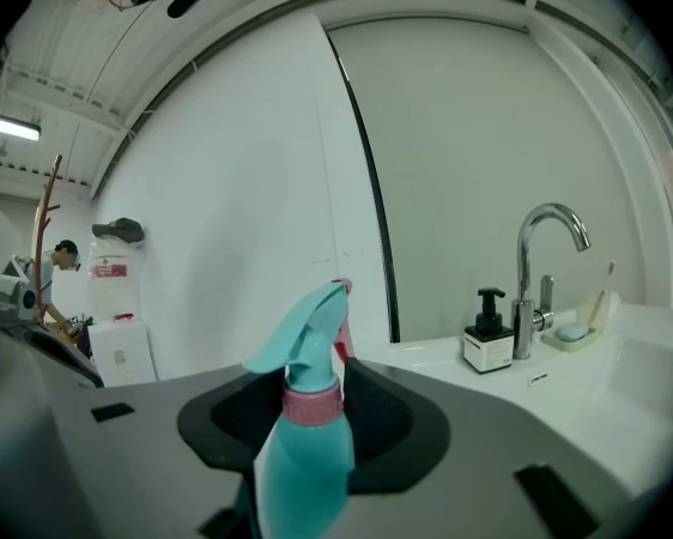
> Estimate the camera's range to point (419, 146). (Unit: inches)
20.1 in
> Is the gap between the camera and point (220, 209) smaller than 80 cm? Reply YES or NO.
YES
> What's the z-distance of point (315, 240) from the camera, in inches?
16.1 in
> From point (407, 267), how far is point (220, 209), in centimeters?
59.7 cm
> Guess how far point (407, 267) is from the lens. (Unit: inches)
19.9 in
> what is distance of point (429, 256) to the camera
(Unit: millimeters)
495 mm
